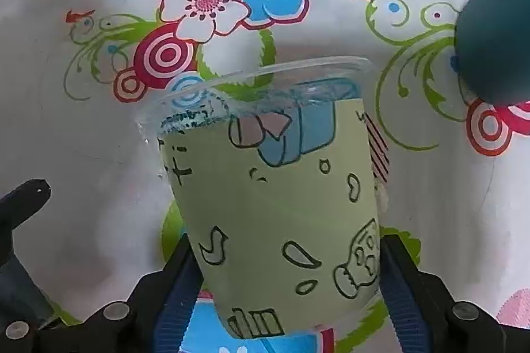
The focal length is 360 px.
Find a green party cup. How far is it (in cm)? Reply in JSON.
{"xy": [281, 214], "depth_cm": 8.2}
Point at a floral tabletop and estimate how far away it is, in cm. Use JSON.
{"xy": [62, 162], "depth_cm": 13.9}
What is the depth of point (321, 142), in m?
0.085
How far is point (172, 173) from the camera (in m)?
0.091
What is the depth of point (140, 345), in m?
0.066
